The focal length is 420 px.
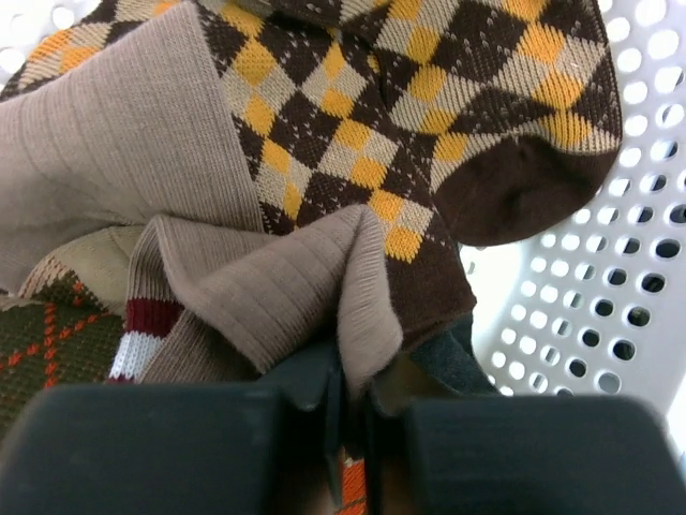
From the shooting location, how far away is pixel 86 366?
10.4cm

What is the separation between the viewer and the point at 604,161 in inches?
6.02

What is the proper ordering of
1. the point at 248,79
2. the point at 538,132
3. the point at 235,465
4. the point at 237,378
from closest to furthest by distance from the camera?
1. the point at 235,465
2. the point at 237,378
3. the point at 248,79
4. the point at 538,132

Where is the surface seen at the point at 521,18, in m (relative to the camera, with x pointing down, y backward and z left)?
(-0.078, -0.134, -0.056)

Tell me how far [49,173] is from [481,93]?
0.137 metres

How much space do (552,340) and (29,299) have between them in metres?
0.176

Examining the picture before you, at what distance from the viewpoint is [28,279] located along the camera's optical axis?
0.117 meters

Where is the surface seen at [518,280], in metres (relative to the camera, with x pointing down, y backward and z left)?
(0.010, -0.185, -0.075)

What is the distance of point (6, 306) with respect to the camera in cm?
11.2

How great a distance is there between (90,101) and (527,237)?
0.526ft

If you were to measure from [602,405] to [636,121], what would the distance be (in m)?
0.157

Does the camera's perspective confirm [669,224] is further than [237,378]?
Yes

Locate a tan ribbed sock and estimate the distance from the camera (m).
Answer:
[269,291], 0.096 m

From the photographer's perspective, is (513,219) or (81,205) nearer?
(81,205)

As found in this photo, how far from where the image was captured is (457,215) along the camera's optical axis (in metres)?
0.175

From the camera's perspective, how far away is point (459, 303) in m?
0.149

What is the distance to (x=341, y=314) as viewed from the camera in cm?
9.6

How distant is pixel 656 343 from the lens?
130mm
